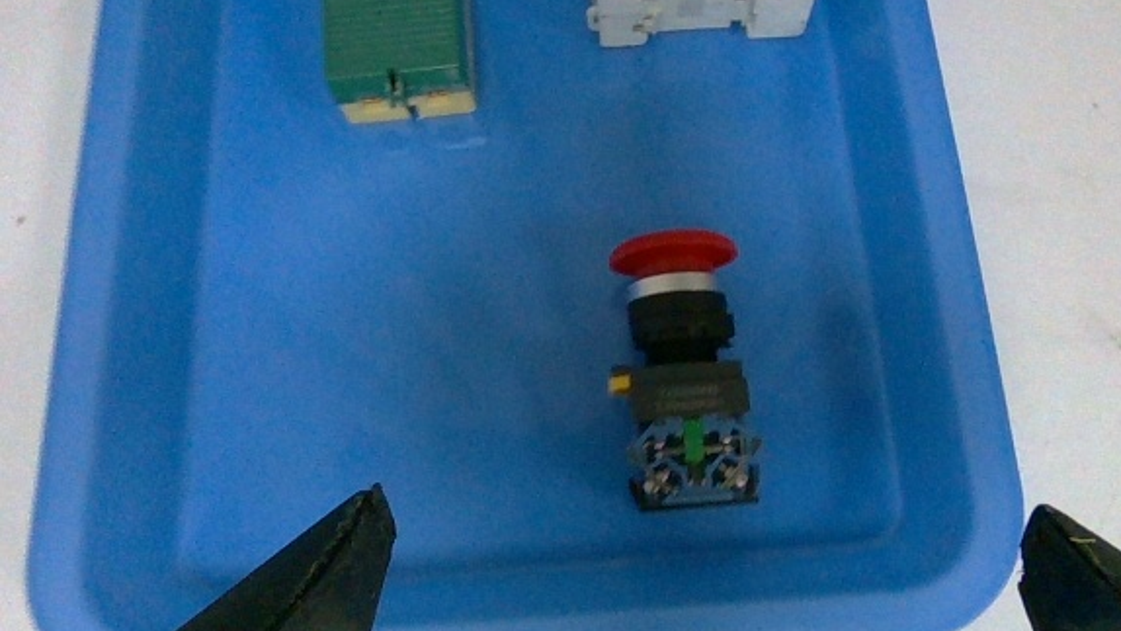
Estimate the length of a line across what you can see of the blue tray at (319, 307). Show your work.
Real size ≈ 25.7 cm
Opposite edges: (69, 266), (977, 266)
Apparent size = 977 - 69 = 908 px
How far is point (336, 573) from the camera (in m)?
0.08
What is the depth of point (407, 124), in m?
0.27
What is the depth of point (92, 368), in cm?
21.0
